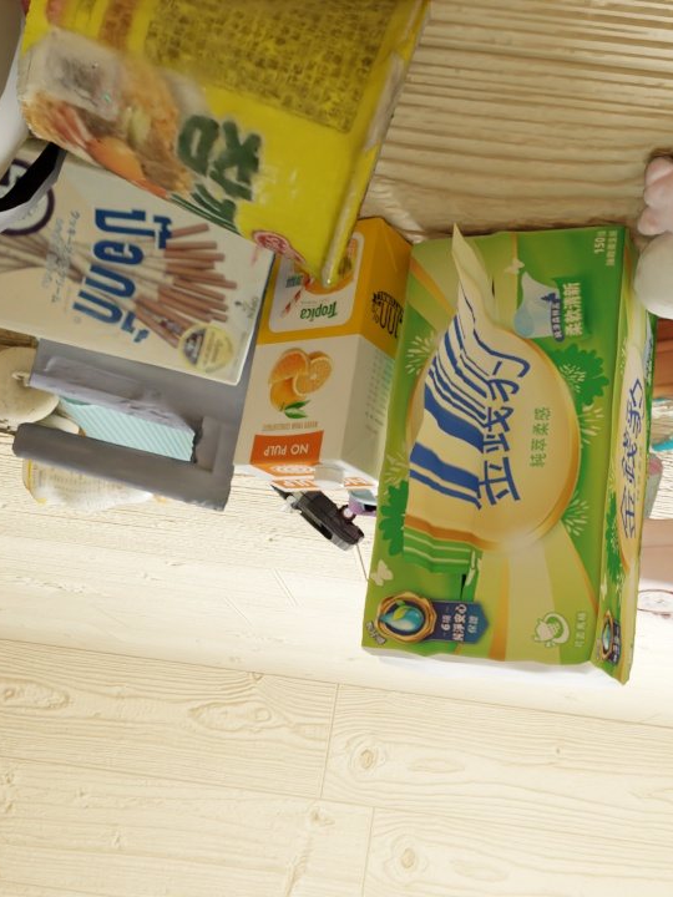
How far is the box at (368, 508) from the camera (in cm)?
81.1
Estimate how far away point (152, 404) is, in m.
0.53
